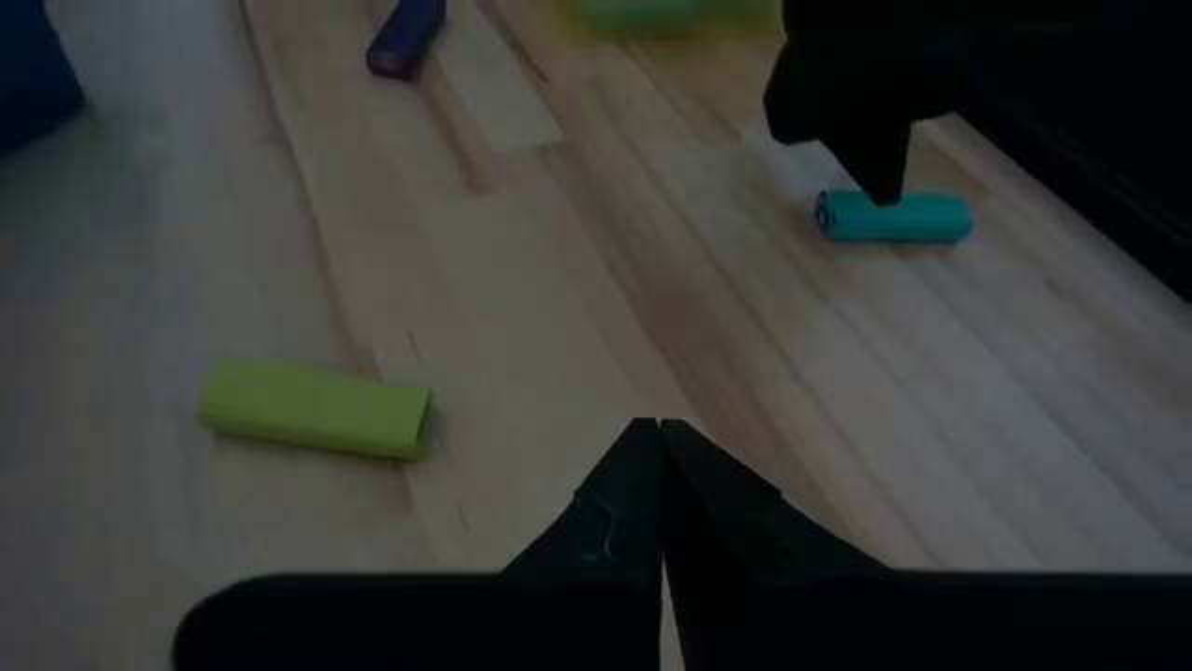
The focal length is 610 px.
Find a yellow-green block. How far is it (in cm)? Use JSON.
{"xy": [274, 401], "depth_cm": 20.6}
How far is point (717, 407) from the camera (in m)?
0.240
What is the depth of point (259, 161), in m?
0.289
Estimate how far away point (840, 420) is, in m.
0.243
